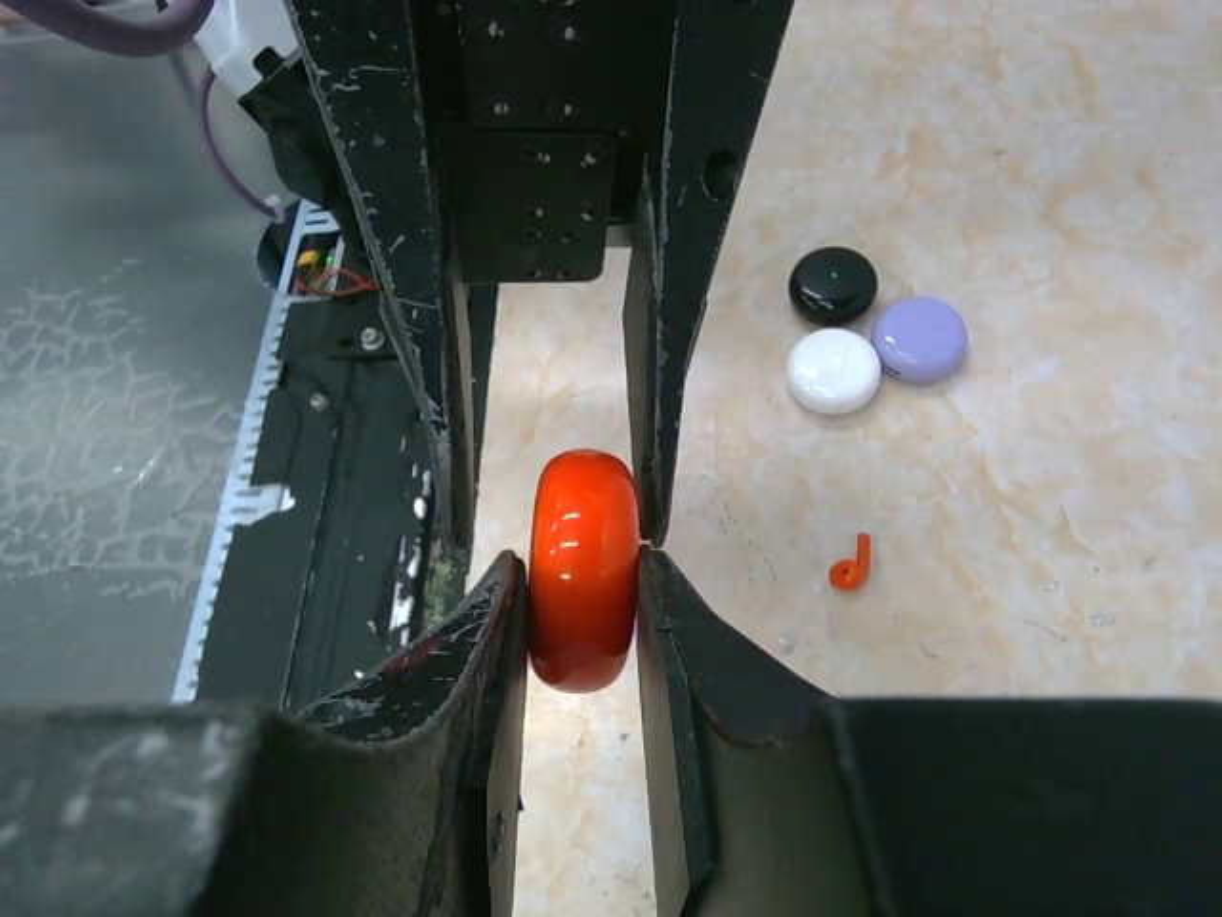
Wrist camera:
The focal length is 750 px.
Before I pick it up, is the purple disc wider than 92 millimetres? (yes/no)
no
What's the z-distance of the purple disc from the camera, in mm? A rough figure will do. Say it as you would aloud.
three hundred ninety-five millimetres
